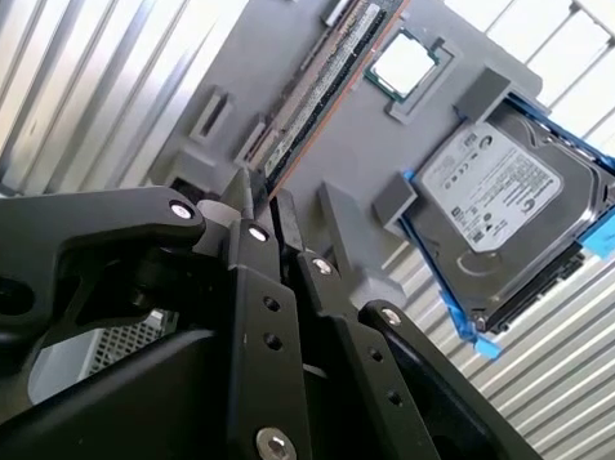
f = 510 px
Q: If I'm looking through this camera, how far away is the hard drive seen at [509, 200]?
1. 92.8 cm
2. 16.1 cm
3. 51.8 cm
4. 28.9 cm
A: 4. 28.9 cm
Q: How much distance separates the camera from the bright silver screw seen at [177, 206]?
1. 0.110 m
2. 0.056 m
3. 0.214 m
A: 1. 0.110 m
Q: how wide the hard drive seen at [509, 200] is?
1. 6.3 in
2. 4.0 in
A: 2. 4.0 in
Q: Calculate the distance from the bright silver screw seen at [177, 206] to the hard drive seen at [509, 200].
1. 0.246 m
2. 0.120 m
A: 1. 0.246 m
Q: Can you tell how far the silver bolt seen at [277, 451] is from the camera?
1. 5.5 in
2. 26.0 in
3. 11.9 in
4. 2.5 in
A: 4. 2.5 in
